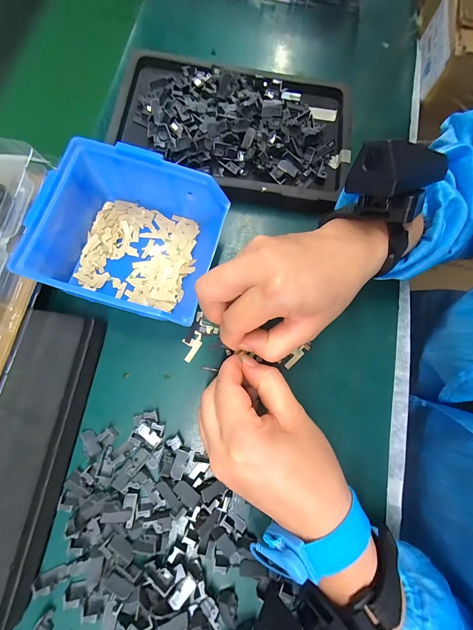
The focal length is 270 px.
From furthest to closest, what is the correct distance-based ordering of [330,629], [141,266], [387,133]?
[387,133]
[141,266]
[330,629]

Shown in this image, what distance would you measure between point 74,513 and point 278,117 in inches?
15.87

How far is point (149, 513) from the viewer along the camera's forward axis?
0.213m

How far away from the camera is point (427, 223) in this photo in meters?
0.216

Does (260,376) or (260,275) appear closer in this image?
(260,275)

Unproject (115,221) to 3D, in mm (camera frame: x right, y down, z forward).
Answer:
(-117, -91, 263)

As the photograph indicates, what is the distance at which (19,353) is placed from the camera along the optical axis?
0.212 m

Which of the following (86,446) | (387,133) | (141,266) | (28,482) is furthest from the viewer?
(387,133)

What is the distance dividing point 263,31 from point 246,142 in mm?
249

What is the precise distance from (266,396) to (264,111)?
28.8cm

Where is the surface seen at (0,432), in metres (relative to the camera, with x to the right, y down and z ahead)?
(-0.173, 0.086, 0.200)

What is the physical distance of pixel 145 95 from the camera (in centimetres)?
28.7

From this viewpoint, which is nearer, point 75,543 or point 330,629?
point 330,629

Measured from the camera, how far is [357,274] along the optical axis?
0.600 feet

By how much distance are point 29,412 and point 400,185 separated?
29.3 cm

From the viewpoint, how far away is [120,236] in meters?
0.262

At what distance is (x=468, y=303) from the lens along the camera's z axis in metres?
0.229

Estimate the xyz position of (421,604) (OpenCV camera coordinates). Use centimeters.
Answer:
(11.0, 17.3, 16.3)

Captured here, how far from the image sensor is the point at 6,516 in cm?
18.7

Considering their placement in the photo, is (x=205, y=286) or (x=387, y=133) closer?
(x=205, y=286)

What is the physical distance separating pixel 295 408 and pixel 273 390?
0.018 metres

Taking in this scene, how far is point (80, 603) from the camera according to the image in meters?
0.198

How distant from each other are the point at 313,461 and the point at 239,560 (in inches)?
5.27
